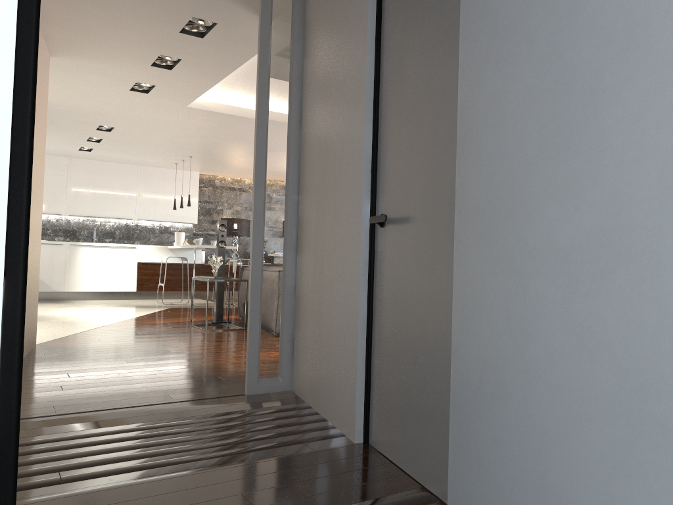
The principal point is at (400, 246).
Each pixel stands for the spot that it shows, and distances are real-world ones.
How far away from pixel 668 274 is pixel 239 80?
5.97 meters

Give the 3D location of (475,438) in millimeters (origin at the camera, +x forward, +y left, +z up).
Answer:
(1321, -172, -437)

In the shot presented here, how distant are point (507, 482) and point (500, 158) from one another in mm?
689

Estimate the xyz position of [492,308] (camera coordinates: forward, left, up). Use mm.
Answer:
(1281, -205, -137)

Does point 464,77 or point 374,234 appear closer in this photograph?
point 464,77

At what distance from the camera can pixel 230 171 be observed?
443 inches

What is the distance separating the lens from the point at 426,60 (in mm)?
2146

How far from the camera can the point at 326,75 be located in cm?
310

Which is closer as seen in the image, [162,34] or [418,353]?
[418,353]

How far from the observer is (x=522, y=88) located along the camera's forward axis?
3.98 feet

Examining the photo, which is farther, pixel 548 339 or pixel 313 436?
pixel 313 436

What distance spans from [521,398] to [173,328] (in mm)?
5948

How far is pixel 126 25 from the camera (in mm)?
4320

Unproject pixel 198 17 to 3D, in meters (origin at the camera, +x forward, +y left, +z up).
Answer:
(4.13, 1.43, 1.64)

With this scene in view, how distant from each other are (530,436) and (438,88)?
4.31ft

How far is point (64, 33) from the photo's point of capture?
450cm

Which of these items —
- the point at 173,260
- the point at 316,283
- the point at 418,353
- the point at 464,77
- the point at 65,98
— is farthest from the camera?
the point at 173,260

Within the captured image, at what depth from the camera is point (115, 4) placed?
396cm

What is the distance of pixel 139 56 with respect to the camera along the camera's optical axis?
4961 mm

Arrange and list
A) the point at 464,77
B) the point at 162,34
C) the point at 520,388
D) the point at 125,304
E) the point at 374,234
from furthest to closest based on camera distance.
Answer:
1. the point at 125,304
2. the point at 162,34
3. the point at 374,234
4. the point at 464,77
5. the point at 520,388

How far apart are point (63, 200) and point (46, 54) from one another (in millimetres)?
6163

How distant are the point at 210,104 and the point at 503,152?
6.14 metres

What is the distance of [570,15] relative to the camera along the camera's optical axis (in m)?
1.09
